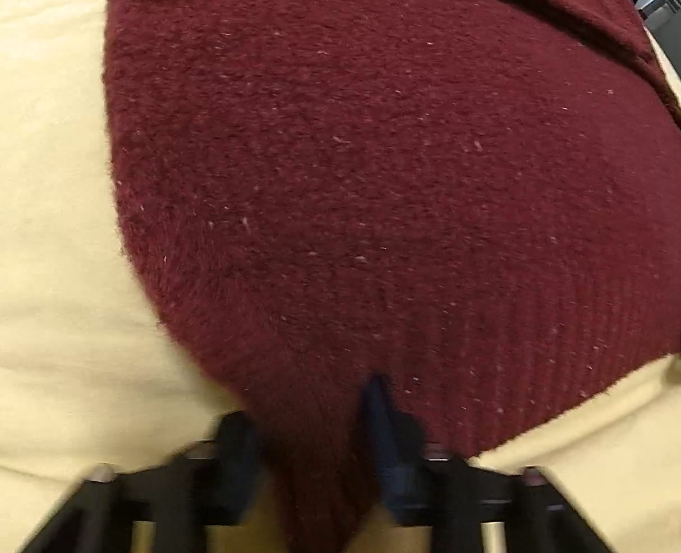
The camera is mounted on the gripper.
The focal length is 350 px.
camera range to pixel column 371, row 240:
101 mm
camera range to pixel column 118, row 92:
87 mm
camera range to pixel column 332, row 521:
93 mm
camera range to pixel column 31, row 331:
77 mm
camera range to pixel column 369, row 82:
108 mm
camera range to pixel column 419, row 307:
103 mm
